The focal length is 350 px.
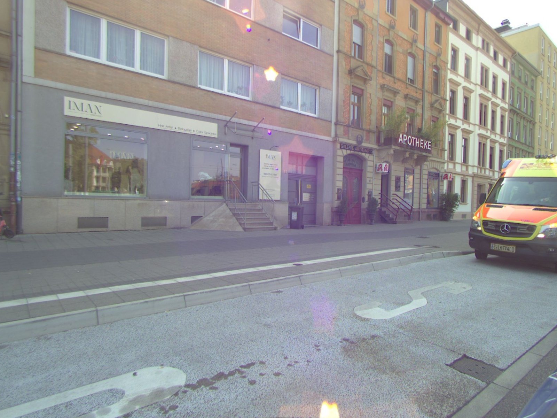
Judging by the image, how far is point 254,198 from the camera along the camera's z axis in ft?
50.8

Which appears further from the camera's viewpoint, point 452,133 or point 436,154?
point 452,133

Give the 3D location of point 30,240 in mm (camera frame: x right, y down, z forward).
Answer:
(-6501, 786, 9150)

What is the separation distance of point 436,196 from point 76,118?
24263 millimetres

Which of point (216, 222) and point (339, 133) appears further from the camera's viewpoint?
point (339, 133)

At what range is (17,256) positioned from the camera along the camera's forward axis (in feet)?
23.2

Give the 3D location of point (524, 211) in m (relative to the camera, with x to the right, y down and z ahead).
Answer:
(5.53, 0.06, 7.70)

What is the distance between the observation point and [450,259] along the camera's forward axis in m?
8.20

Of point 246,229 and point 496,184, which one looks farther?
point 246,229

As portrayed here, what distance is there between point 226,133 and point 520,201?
418 inches

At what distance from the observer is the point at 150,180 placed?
498 inches

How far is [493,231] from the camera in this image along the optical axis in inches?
317

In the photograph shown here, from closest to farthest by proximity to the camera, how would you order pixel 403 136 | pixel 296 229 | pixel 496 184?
pixel 496 184, pixel 296 229, pixel 403 136

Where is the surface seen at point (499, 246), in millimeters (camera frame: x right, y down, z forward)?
(5008, 817, 7777)

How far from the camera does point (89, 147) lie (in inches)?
646

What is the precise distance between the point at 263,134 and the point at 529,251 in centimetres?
1108

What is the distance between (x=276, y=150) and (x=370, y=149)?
6.92 m

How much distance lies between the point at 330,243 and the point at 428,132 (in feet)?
53.3

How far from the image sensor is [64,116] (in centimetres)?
1091

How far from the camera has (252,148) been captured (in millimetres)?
15439

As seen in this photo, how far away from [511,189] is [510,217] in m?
2.43

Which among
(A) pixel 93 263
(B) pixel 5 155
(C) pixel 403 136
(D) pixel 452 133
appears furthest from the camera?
(D) pixel 452 133

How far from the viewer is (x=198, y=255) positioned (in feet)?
25.8
